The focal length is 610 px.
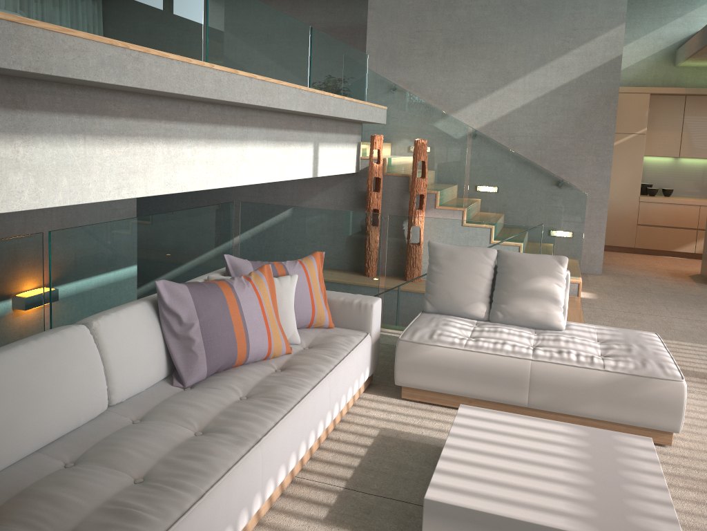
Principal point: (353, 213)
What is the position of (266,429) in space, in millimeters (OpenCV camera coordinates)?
(-353, 871, 2468)

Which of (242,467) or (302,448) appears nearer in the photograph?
(242,467)

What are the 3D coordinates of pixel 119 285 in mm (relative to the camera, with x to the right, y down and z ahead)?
(-1572, 480, 4092)

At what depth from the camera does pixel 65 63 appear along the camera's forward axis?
8.11 feet

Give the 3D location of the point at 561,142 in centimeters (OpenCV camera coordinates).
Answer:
(267, -92, 783)

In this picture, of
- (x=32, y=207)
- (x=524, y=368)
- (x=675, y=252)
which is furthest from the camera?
(x=675, y=252)

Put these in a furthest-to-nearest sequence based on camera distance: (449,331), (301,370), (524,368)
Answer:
(449,331) > (524,368) > (301,370)

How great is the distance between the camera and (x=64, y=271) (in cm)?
362

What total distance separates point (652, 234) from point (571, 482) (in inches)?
315

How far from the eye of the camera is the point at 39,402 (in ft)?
7.32

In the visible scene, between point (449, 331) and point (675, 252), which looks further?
point (675, 252)

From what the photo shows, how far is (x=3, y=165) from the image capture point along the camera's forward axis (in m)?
2.57

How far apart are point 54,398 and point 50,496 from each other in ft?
1.46

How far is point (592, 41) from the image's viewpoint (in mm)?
7592

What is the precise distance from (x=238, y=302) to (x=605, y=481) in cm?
182

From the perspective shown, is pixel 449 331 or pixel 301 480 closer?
pixel 301 480

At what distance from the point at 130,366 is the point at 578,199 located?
5.23 metres

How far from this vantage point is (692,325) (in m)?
5.70

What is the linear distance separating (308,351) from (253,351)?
15.3 inches

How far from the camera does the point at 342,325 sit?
12.6ft

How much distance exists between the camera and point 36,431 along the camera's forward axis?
87.0 inches

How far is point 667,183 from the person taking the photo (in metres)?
9.88

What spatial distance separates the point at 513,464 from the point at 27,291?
2.68 meters
